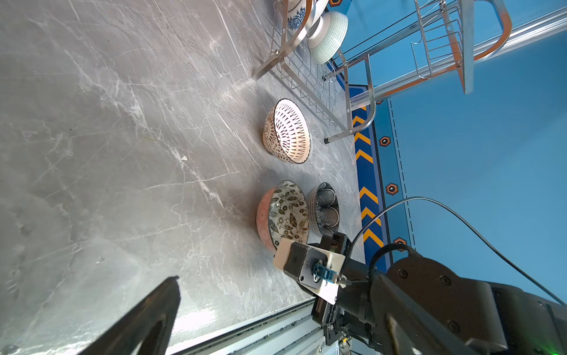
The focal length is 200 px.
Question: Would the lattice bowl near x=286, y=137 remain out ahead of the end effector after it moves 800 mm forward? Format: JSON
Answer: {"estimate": false}

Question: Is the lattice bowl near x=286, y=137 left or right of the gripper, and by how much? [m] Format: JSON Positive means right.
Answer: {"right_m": 0.019}

